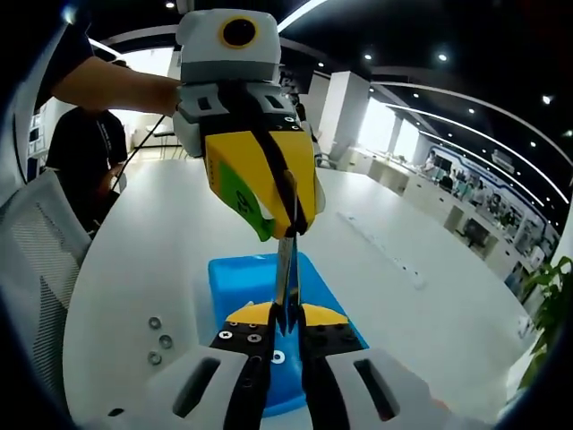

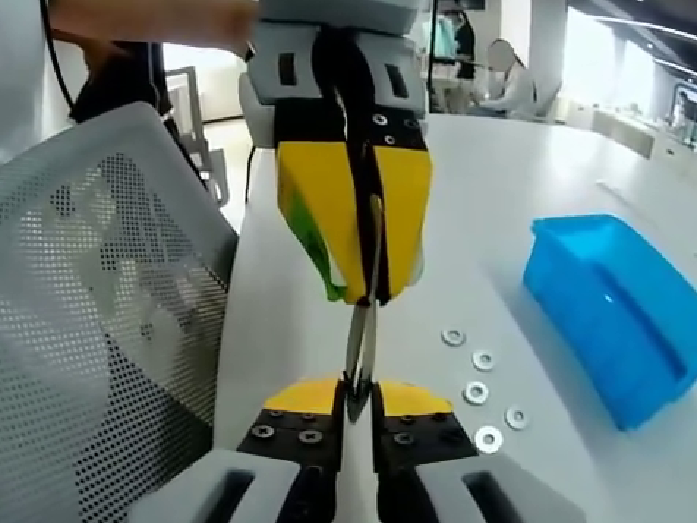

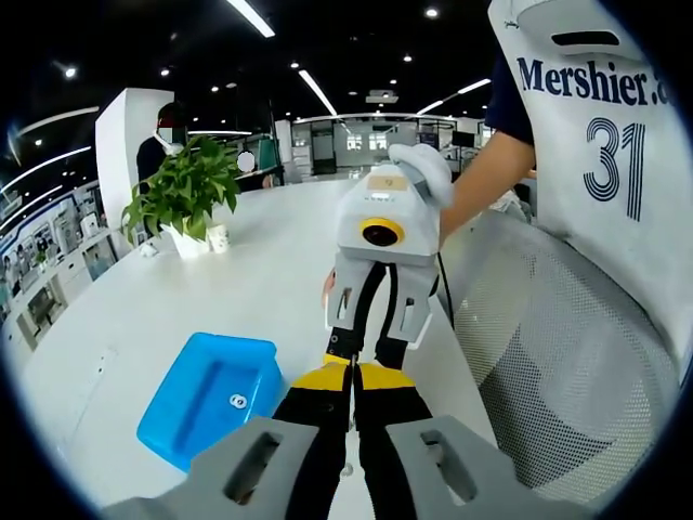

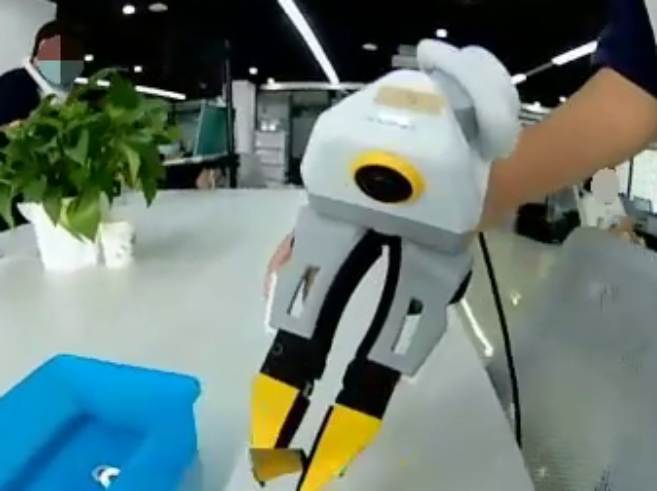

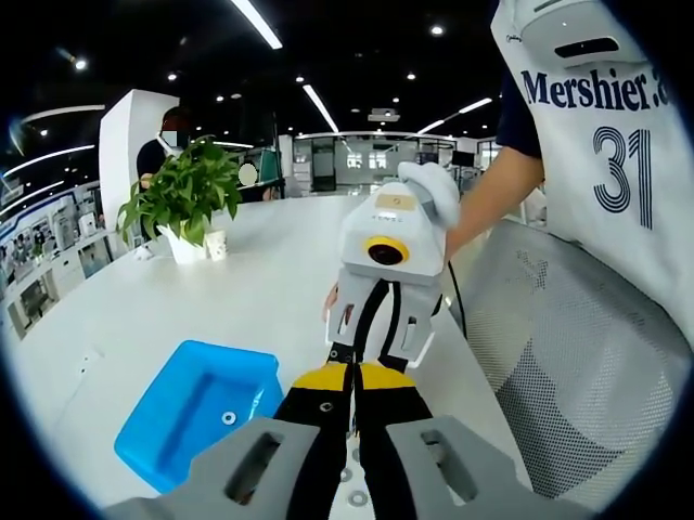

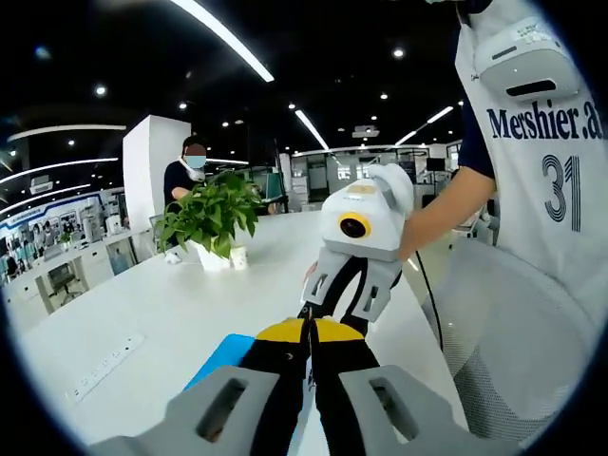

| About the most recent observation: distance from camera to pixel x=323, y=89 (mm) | 2998 |
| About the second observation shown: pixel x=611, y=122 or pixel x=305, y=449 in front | pixel x=305, y=449 |
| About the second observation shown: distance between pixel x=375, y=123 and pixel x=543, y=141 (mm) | 727 |
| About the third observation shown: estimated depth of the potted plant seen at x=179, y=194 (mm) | 431 |
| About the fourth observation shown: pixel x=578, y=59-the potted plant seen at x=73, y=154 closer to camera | potted plant seen at x=73, y=154 |
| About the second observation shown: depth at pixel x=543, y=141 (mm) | 603 |
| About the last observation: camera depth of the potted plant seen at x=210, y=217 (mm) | 536 |
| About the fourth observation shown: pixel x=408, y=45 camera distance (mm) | 4746 |
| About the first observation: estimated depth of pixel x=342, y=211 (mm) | 525 |
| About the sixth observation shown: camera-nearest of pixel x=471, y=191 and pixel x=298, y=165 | pixel x=471, y=191 |
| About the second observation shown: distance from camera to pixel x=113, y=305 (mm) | 149 |
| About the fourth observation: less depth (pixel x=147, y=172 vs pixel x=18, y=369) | pixel x=18, y=369 |
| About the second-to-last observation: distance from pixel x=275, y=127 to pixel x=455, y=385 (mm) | 2031 |
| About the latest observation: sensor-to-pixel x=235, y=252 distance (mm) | 651 |
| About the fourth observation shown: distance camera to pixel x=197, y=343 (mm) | 383 |
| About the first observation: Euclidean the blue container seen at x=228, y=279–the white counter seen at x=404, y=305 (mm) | 279 |
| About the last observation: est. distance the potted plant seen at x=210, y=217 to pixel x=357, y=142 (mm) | 5329 |
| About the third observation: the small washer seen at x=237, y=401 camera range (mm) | 199 |
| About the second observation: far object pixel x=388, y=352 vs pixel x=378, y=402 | pixel x=388, y=352 |
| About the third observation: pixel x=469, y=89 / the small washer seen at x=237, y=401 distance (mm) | 5513 |
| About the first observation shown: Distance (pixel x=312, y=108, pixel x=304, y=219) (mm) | 4506 |
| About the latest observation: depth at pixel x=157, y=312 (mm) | 389 |
